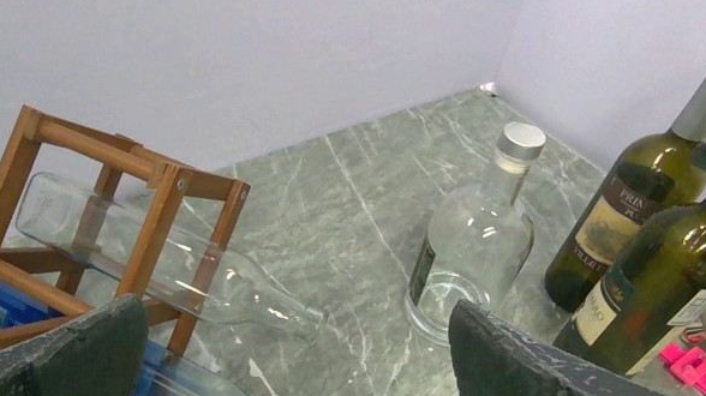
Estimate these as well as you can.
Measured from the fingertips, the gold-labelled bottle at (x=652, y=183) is 43.1cm away.
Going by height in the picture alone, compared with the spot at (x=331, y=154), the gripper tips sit lower.
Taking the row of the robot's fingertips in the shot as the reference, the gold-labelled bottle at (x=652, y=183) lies above it.
